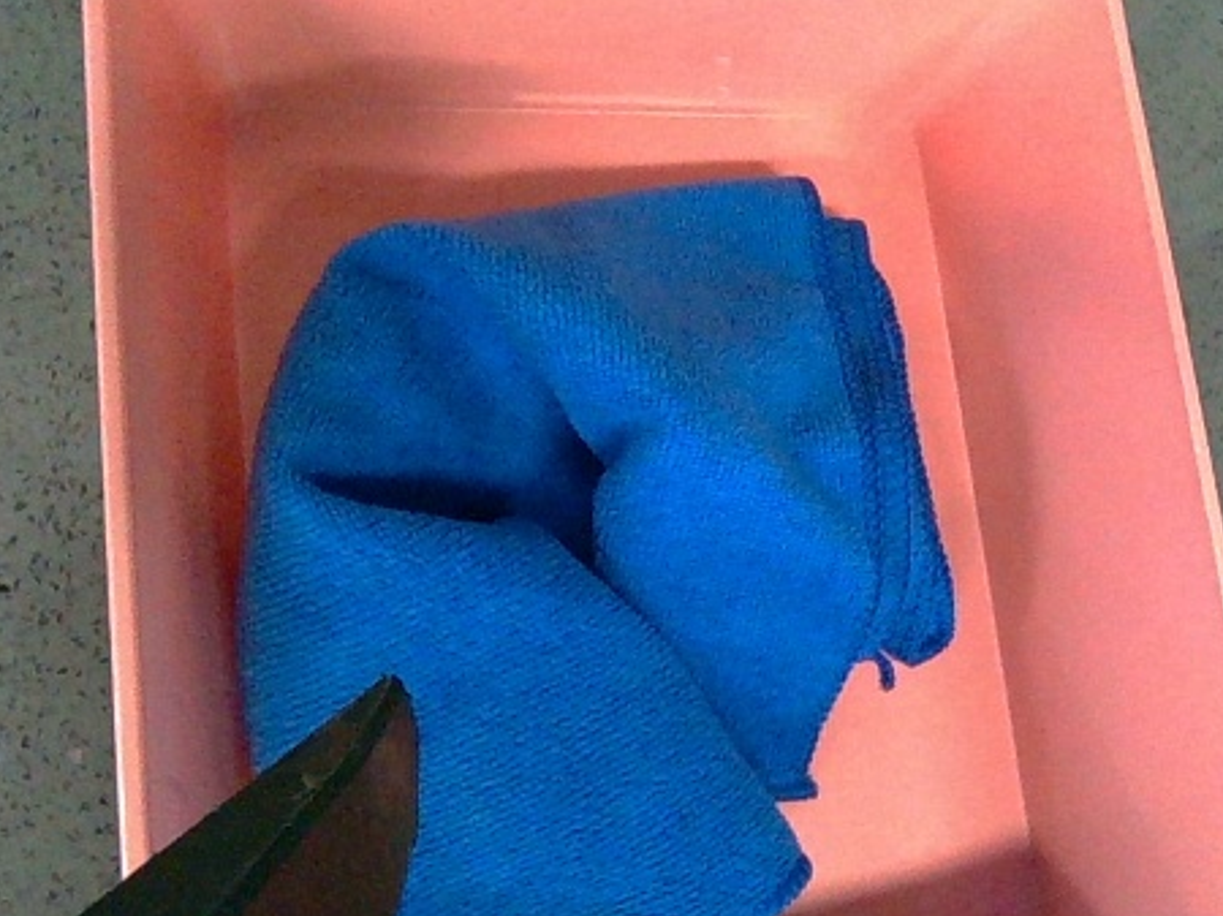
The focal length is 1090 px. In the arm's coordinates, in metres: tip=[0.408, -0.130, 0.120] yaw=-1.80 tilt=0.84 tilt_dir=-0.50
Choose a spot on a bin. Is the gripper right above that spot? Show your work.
Bin: pixel (1083, 419)
Where the gripper would land: (575, 737)
Offset right in the image ≈ 0.141 m
Offset up in the image ≈ 0.094 m
Image right, in the arm's axes = (cos(yaw), sin(yaw)) = (cos(-1.80), sin(-1.80)) = (-0.227, -0.974)
Image up, in the arm's axes = (-sin(yaw), cos(yaw)) = (0.974, -0.227)
Move = offset right × image right + offset up × image up = 0.141 × (-0.227, -0.974) + 0.094 × (0.974, -0.227) = (0.060, -0.159) m
Target = tip + move = (0.408, -0.130) + (0.060, -0.159) = (0.468, -0.289) m
Length of the move = √(0.060² + (-0.159)²) = 0.170 m
Lined up (within 0.02 m)? 0.170 ≥ 0.02, so no
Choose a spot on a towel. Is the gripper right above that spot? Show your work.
Towel: pixel (580, 610)
Where the gripper would land: (575, 737)
Offset right in the image ≈ -0.002 m
Offset up in the image ≈ 0.029 m
Image right, in the arm's axes = (cos(yaw), sin(yaw)) = (cos(-1.80), sin(-1.80)) = (-0.227, -0.974)
Image up, in the arm's axes = (-sin(yaw), cos(yaw)) = (0.974, -0.227)
Move = offset right × image right + offset up × image up = -0.002 × (-0.227, -0.974) + 0.029 × (0.974, -0.227) = (0.029, -0.005) m
Target = tip + move = (0.408, -0.130) + (0.029, -0.005) = (0.437, -0.135) m
Length of the move = √(0.029² + (-0.005)²) = 0.029 m
Lined up (within 0.02 m)? 0.029 ≥ 0.02, so no
